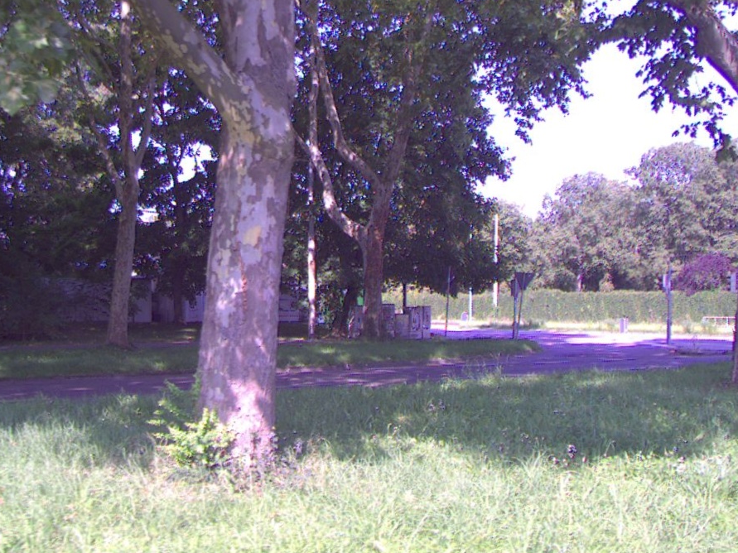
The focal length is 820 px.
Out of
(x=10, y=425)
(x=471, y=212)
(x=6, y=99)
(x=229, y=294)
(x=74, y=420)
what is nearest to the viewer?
(x=6, y=99)

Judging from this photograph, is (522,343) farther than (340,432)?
Yes

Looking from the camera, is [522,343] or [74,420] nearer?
[74,420]

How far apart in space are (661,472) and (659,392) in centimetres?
549

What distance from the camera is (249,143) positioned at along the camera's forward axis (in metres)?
5.77

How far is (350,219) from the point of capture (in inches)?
1171

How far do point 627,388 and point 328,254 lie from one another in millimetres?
22344

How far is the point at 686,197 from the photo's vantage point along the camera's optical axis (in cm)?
7655

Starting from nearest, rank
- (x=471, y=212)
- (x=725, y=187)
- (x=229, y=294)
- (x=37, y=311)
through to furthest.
(x=229, y=294)
(x=37, y=311)
(x=471, y=212)
(x=725, y=187)

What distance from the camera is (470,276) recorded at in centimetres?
3491

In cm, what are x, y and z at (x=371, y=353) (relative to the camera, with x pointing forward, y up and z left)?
(2348, -211, -2)

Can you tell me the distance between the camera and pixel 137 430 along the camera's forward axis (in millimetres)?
7128

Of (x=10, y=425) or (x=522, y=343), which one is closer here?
(x=10, y=425)

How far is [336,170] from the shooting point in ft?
118

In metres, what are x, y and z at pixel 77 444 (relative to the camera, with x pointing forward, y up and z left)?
(6.41, -1.32, 2.40)

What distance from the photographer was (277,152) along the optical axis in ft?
19.0

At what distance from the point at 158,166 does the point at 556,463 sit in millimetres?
30754

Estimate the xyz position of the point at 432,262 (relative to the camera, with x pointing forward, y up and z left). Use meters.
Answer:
(36.35, 0.55, -2.64)

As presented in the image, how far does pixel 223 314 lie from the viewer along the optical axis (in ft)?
18.9

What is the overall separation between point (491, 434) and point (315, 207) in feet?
95.3

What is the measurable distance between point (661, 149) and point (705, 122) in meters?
70.3

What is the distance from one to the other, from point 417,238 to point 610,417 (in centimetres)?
2504

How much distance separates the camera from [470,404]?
9.47 meters
